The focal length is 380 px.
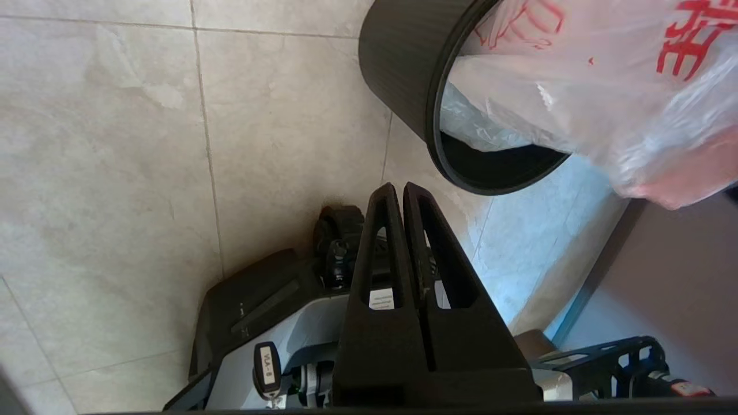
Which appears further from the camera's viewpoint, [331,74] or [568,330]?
[568,330]

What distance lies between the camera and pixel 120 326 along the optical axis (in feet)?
2.189

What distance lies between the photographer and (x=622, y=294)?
4.007 ft

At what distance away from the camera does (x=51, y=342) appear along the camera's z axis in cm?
62.8

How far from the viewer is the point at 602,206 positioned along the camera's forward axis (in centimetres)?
116.9

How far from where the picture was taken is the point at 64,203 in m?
0.542

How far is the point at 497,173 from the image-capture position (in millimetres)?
471

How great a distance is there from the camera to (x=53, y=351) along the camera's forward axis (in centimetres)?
63.3

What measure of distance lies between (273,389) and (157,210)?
37.7 centimetres

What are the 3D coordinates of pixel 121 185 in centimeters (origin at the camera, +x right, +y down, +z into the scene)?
(-37.6, -4.0, 56.5)

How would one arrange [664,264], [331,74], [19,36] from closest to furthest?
[19,36] → [331,74] → [664,264]

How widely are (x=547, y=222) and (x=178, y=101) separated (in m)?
0.986

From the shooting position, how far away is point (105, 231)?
586 millimetres

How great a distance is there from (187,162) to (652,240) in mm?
1263

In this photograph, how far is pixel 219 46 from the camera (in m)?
0.518

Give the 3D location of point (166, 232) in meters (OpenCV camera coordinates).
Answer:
(-0.343, 0.035, 0.632)

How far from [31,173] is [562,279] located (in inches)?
53.12

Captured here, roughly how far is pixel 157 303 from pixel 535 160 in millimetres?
670

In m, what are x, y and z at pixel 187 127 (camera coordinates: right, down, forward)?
(-0.271, -0.126, 0.558)

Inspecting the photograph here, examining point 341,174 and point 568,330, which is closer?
point 341,174

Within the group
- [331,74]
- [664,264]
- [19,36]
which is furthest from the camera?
[664,264]

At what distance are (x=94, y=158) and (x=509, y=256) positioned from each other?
983 millimetres

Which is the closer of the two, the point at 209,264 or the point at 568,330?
the point at 209,264
